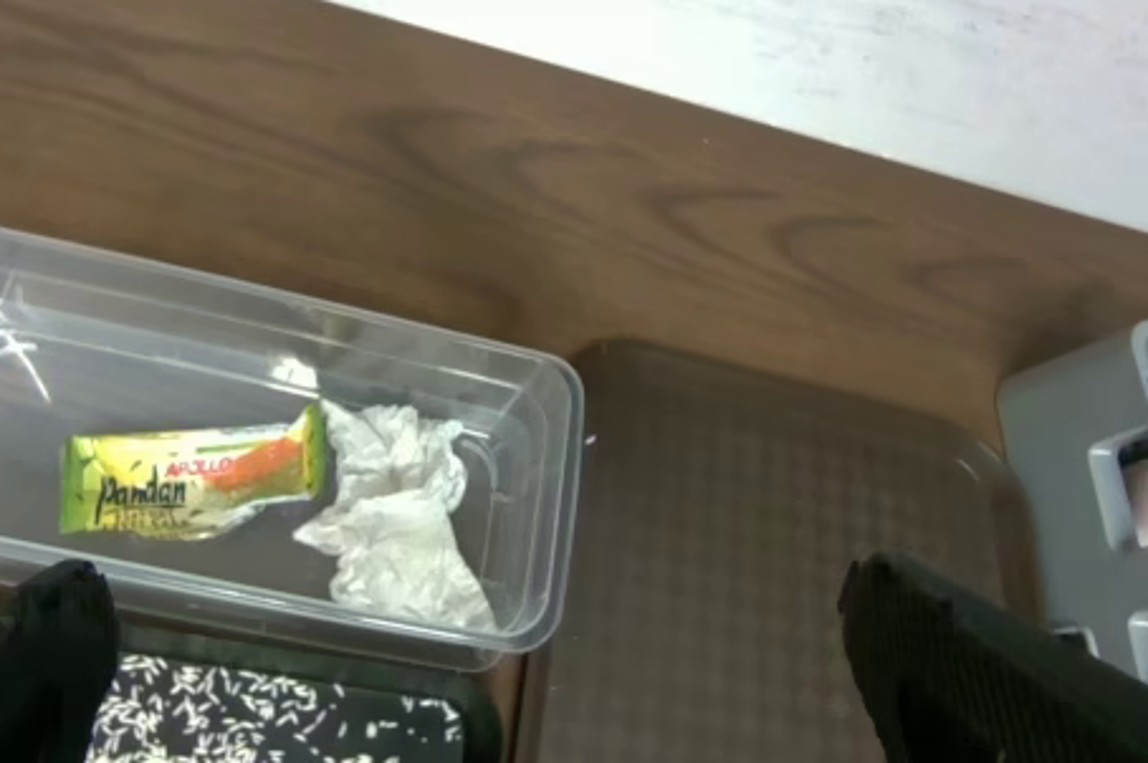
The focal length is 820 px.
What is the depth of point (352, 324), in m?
0.39
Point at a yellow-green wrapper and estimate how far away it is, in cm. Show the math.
Pixel: (160, 483)
Endpoints: (62, 498), (325, 462)
Size in pixels = sqrt((325 - 62)**2 + (498 - 462)**2) = 265 px
Physical size ~ 12.8 cm
Distance = focal length * physical size / size in pixels = 820 * 12.8 / 265 = 39.6 cm
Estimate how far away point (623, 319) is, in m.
0.53
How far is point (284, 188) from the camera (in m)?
0.53
